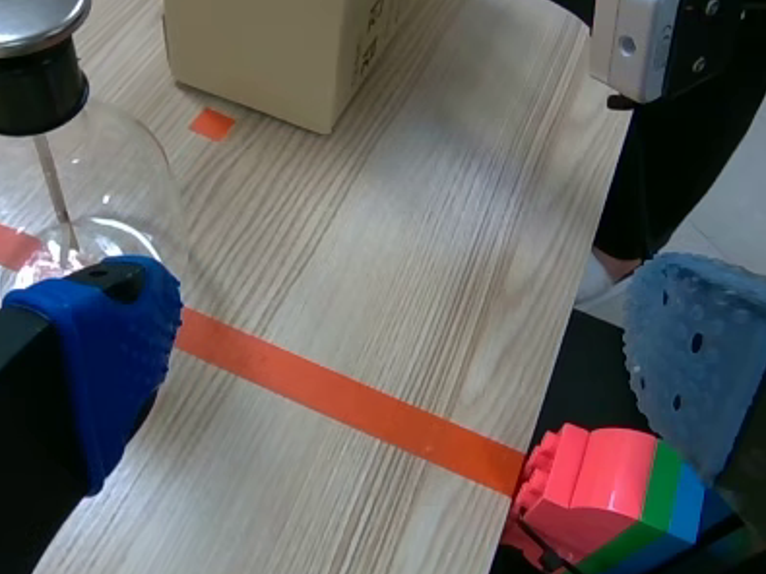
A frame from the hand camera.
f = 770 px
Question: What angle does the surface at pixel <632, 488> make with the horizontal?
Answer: Around 17 deg.

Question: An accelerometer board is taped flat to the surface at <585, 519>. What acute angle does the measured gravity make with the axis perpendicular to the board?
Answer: Around 87 deg.

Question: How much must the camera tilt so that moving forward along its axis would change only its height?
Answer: Around 34 deg.

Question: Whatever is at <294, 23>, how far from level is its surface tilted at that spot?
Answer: Around 89 deg.

